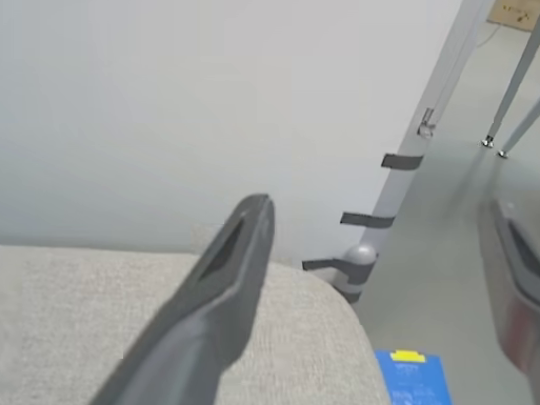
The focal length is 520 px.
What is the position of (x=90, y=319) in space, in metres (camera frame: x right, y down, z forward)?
(-0.119, 0.078, 0.380)

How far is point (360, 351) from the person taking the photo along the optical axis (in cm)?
42.3

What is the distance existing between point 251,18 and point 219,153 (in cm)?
15.2

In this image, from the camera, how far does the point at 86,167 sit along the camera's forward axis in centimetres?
55.8

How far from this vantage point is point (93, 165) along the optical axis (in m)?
0.56

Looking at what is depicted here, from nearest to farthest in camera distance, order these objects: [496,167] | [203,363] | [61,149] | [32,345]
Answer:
[203,363] → [32,345] → [61,149] → [496,167]

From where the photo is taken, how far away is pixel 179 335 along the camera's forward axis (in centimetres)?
7.8

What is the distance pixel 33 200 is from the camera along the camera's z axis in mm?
579

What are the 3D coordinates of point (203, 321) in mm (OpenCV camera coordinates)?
(-9, 17, 81)

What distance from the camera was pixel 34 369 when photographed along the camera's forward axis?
33.9cm

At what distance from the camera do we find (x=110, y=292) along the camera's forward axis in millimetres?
405

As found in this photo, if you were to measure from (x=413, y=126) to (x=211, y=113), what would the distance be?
0.21 meters

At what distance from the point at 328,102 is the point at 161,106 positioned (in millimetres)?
164

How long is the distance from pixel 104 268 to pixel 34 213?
204 mm

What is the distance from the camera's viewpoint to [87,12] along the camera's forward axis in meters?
0.45

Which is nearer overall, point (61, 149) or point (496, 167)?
point (61, 149)

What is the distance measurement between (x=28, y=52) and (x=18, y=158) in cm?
11.7

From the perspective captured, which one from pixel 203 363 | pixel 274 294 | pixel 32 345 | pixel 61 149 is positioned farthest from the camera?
pixel 61 149

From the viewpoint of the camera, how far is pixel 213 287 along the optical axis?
8.6 cm

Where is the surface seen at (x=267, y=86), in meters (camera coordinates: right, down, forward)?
(-0.002, -0.114, 0.509)

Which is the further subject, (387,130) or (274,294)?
(387,130)

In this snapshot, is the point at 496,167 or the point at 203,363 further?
the point at 496,167

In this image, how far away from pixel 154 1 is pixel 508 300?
0.44 m
